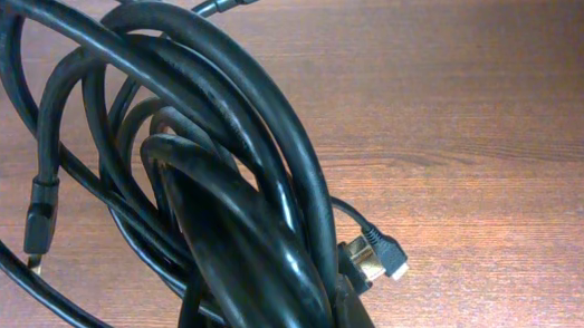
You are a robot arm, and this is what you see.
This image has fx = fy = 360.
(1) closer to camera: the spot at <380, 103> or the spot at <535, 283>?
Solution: spot at <535, 283>
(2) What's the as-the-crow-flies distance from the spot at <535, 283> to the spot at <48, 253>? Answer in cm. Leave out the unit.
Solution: 52.0
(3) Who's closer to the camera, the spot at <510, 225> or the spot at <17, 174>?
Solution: spot at <510, 225>
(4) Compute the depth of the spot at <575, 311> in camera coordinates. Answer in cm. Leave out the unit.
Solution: 33.8
